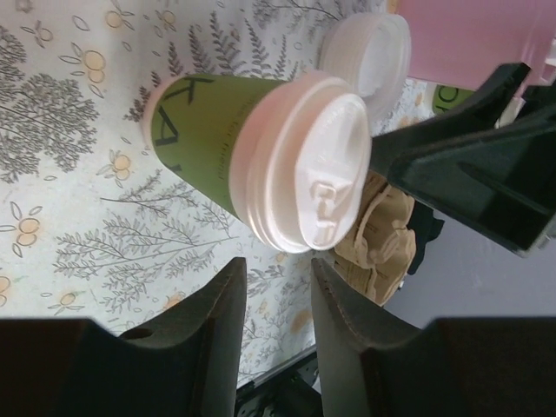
Q1. Tell me the distance from the camera to the spot at pixel (200, 53).
A1. Close to 24.6 cm.

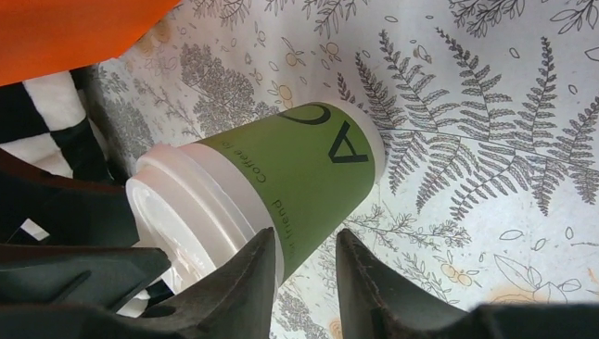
Q2. Tell me the distance from the camera to the spot at pixel (227, 328).
A2. Close to 6.6 cm.

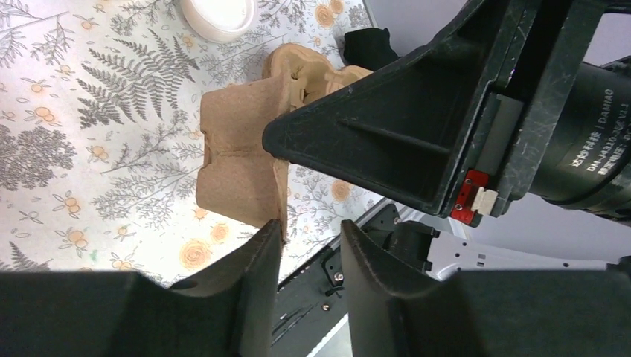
Q3. Tell me the distance from the camera to the spot at pixel (456, 207).
A3. Close to 11.9 cm.

